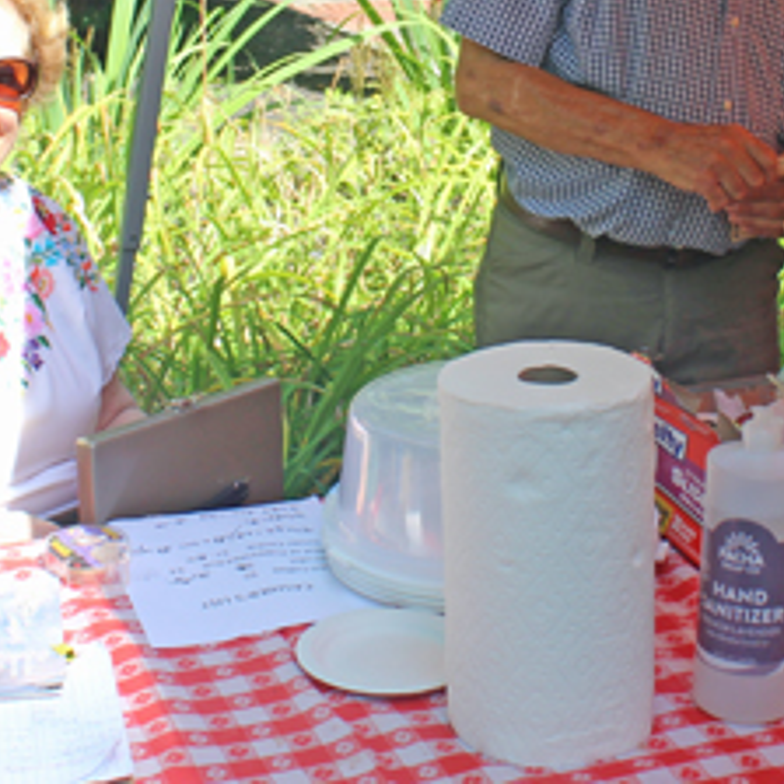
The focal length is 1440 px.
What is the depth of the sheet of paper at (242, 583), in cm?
154.0
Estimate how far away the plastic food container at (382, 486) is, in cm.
147.9
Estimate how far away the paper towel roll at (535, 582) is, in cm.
113.7
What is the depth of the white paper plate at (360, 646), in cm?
138.3
